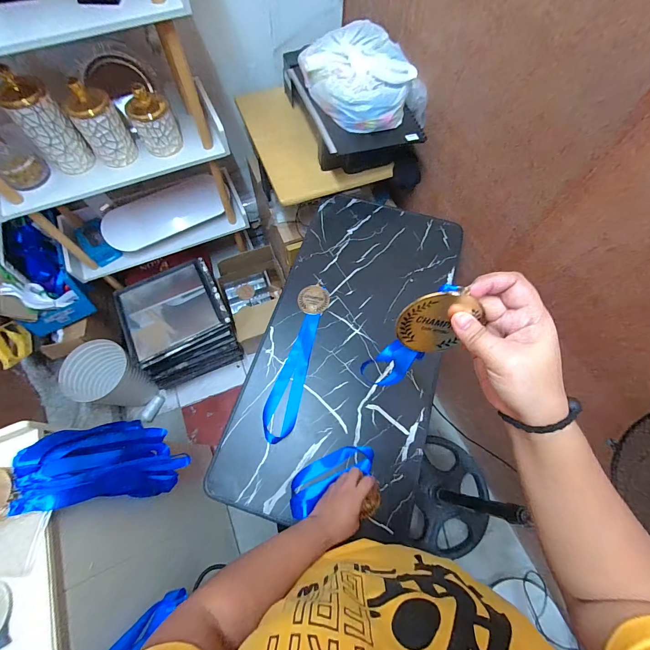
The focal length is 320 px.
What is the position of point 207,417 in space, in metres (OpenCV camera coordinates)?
(-0.501, 0.396, 1.347)

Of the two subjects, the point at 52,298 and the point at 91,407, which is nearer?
the point at 52,298

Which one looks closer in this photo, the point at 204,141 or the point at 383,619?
the point at 383,619

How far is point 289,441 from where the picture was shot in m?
0.642

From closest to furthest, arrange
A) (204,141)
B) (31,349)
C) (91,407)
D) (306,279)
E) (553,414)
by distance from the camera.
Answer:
(553,414)
(306,279)
(204,141)
(31,349)
(91,407)

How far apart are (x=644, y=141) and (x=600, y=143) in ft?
0.195

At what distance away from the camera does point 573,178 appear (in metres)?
0.564

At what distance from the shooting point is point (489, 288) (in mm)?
253

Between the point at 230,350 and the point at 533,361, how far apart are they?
1.205m

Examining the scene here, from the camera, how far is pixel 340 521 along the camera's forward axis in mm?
501

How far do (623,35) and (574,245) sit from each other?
0.314 meters

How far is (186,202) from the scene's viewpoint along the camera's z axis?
4.429ft

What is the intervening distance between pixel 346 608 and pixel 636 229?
26.45 inches

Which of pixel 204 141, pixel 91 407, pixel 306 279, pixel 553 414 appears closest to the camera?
pixel 553 414

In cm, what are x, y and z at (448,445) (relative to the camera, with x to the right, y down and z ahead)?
(52.2, 50.9, 133.7)

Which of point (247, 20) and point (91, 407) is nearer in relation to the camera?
point (247, 20)

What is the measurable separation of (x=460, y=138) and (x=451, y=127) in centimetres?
3.9

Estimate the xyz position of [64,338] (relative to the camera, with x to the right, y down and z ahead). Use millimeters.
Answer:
(-942, 50, 1143)

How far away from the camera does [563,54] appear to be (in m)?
0.511

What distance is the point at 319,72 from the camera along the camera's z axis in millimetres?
740

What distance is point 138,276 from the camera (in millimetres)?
1332

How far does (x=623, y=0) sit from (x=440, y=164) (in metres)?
0.436

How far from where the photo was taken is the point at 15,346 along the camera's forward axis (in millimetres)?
1064
